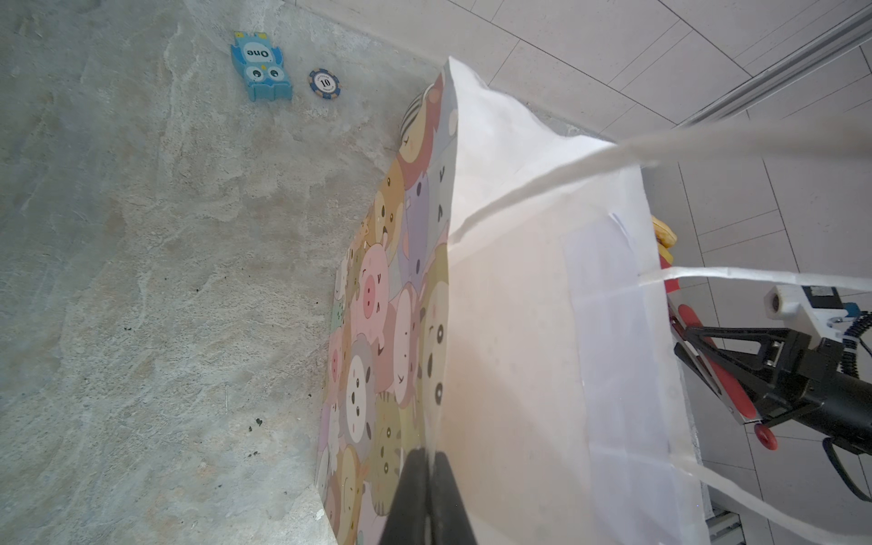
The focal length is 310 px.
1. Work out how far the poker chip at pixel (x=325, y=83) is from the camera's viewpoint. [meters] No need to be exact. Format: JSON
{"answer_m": 0.39}
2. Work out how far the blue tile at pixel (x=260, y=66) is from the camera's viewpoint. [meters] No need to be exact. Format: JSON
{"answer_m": 0.34}
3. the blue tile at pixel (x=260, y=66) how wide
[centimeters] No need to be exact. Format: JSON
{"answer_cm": 5}
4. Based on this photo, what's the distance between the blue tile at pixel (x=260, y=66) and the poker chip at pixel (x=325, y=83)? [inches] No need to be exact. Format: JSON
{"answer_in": 3}
